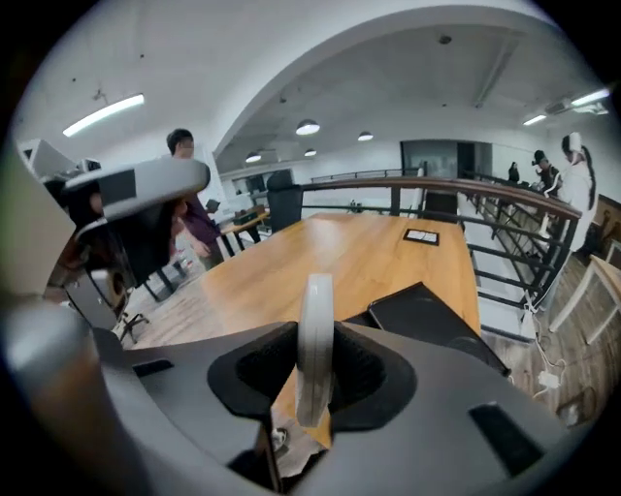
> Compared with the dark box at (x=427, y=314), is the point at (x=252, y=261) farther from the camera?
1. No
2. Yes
2
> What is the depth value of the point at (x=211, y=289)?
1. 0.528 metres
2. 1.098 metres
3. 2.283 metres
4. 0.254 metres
1
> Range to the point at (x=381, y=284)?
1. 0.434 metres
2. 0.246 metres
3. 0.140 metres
1
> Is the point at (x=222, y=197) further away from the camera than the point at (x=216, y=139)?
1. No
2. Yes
2
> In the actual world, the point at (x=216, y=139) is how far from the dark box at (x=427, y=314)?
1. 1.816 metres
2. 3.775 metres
2
